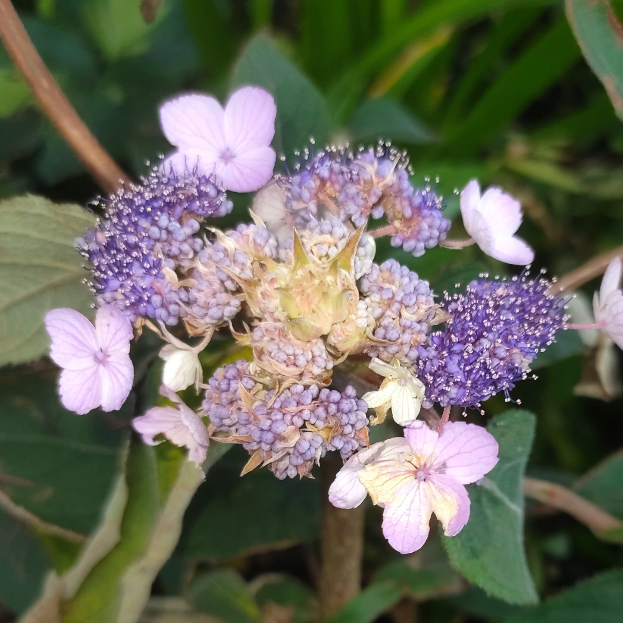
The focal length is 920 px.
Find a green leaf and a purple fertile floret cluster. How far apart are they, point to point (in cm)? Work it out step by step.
Green leaf: at (498, 517), depth ≈ 25.7 cm
Purple fertile floret cluster: at (367, 196), depth ≈ 23.5 cm
Difference in the image plane ≈ 9.4 cm
Depth difference = 25.7 - 23.5 = 2.2 cm
Straight-line distance = sqrt(difference in the image plane^2 + depth difference^2) = sqrt(9.4^2 + 2.2^2) = 9.7 cm
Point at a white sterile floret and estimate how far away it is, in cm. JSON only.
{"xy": [495, 223], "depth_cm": 24.4}
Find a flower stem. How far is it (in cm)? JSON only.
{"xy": [338, 547], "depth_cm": 32.1}
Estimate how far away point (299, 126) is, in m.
0.301
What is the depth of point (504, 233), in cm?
24.4
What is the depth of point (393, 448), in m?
0.214
